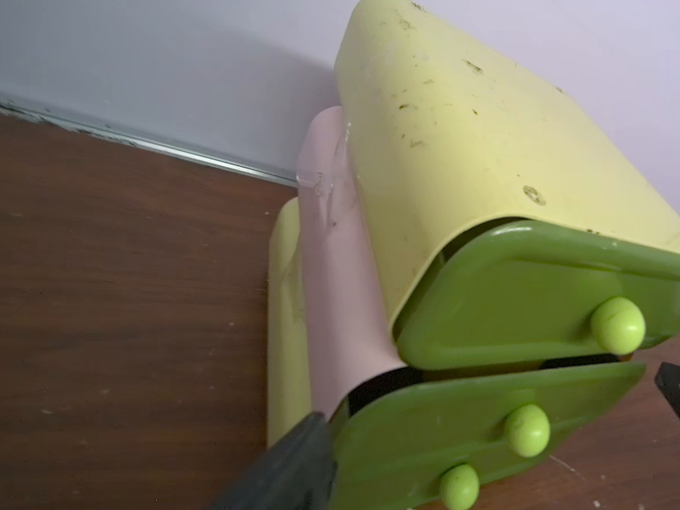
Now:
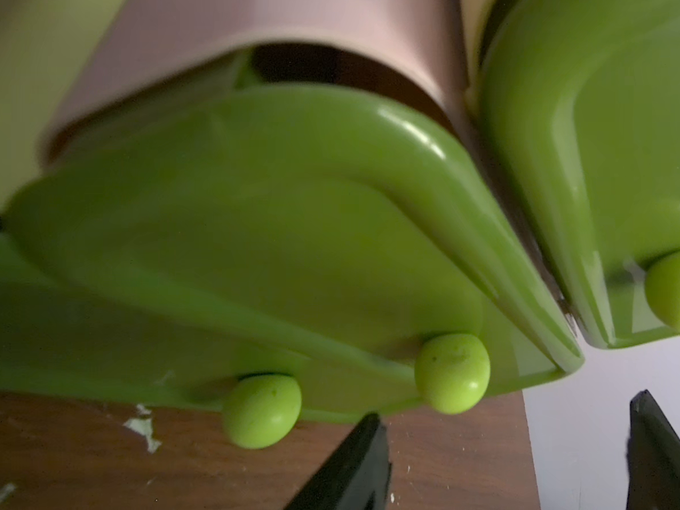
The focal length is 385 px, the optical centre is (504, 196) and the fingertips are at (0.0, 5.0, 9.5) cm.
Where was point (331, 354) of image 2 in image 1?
[464, 451]
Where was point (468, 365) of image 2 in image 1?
[526, 426]
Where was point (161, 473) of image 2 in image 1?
out of view
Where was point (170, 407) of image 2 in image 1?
[421, 504]
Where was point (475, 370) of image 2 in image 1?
[532, 426]
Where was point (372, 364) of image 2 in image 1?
[489, 444]
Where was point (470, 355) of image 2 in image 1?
[525, 420]
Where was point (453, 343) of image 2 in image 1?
[514, 418]
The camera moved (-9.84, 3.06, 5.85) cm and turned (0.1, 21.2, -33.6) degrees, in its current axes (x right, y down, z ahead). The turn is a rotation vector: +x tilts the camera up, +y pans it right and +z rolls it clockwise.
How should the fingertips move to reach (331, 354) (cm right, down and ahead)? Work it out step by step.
Same point in image 1: (464, 451)
Lens distortion: small, but non-square pixels can throw off triangulation
Depth ≈ 12.0 cm
Right of the camera ≈ -5.4 cm
Down from the camera ≈ 4.5 cm
From the fingertips = (right, down, depth) - fingertips = (-5.4, 4.5, 12.0) - (0.0, 5.0, 9.5) = (-5.4, -0.5, 2.5) cm
Between the fingers? no
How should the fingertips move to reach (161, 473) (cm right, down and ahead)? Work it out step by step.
Same point in image 1: out of view, so can't triangulate
Depth ≈ 13.8 cm
Right of the camera ≈ -12.4 cm
Down from the camera ≈ 9.3 cm
From the fingertips = (right, down, depth) - fingertips = (-12.4, 9.3, 13.8) - (0.0, 5.0, 9.5) = (-12.4, 4.3, 4.3) cm
Between the fingers? no
